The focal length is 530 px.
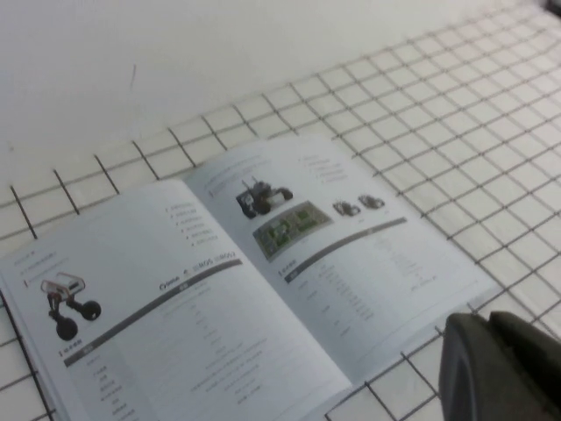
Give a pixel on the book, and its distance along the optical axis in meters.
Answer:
(220, 281), 0.503 meters

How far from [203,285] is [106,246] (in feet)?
0.353

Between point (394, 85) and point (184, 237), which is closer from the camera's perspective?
point (184, 237)

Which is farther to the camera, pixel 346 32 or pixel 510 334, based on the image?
pixel 346 32

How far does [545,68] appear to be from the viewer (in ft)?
2.874

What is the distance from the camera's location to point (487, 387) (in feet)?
0.269

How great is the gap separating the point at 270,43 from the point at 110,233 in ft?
1.038

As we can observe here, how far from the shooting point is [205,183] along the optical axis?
1.991 feet

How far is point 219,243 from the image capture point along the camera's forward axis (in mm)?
537

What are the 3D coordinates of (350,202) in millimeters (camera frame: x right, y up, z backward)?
(84, 18, -609)

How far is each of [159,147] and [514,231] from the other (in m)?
0.436

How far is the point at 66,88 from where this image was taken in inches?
21.69

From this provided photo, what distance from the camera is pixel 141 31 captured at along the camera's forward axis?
554mm

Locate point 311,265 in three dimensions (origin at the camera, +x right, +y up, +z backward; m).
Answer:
(0.034, -0.048, -0.531)

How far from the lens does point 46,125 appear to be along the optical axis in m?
0.570

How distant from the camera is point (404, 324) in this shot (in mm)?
496

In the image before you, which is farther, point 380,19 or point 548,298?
point 380,19

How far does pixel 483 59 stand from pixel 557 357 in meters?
0.882
